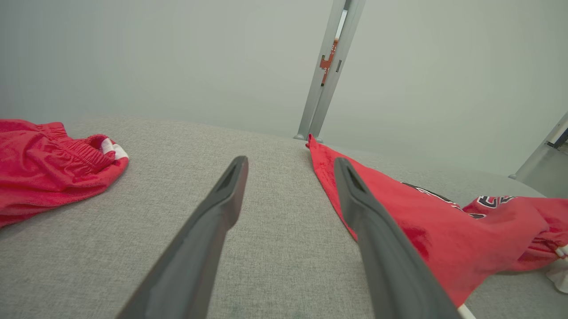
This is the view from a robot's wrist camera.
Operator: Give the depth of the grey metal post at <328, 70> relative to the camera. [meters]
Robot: Approximately 0.654 m
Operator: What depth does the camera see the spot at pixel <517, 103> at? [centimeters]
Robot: Approximately 75.3 cm
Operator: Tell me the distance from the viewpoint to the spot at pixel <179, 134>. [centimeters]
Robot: Approximately 35.1 cm
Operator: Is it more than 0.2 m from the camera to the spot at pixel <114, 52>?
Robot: Yes
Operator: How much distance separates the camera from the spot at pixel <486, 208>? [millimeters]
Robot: Approximately 274 mm
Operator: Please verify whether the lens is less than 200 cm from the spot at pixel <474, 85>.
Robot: Yes
